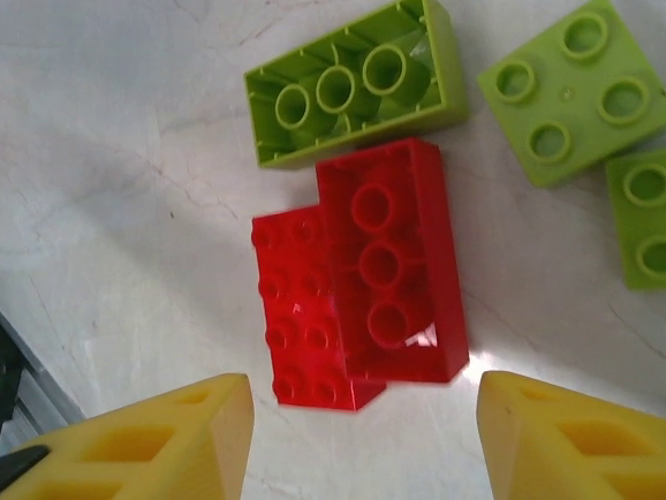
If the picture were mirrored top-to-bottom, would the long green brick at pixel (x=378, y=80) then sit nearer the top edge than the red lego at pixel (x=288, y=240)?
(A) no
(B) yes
(A)
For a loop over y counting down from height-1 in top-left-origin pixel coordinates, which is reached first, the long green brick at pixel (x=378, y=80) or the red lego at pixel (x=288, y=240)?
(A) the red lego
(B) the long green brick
(A)
